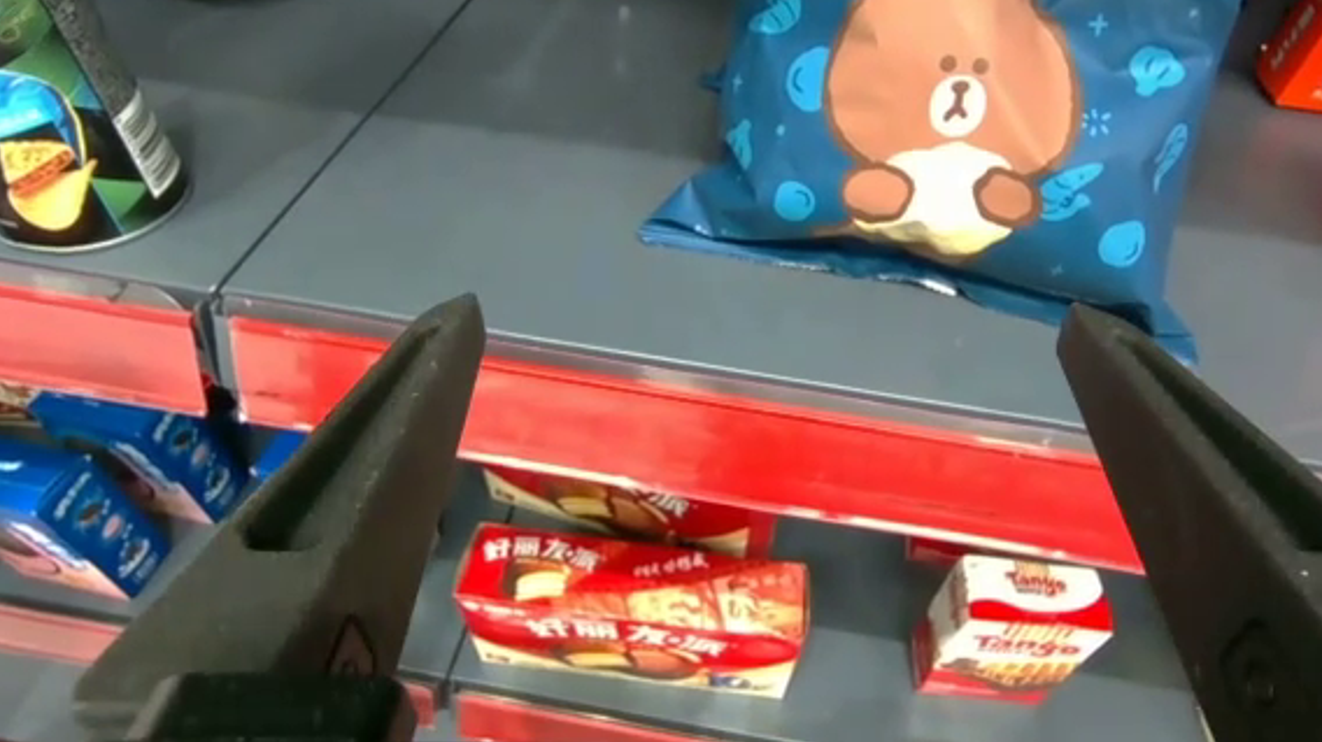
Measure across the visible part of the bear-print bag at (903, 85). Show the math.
True size ≈ 16.8 cm
Endpoints: (731, 55), (1194, 137)
Apparent size = √((1194 - 731)² + (137 - 55)²) = 470 px
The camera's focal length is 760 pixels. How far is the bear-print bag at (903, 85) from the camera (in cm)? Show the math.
Depth = focal length · true size / apparent size = 760 · 16.8 / 470 = 27.2 cm
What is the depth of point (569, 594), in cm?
54.3
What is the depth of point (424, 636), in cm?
60.5
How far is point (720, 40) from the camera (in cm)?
43.6
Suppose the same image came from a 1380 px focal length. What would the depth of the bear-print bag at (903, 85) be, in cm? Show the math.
Depth = focal length · true size / apparent size = 1380 · 16.8 / 470 = 49.3 cm
